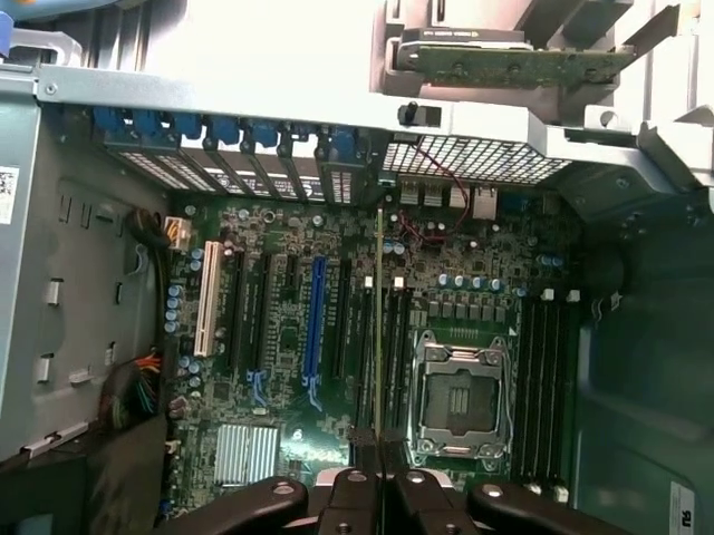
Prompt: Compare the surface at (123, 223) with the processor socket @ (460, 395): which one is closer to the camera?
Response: The surface at (123, 223)

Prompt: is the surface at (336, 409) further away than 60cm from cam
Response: Nope

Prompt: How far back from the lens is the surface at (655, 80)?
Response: 38.1cm

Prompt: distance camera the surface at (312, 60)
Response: 37.0cm

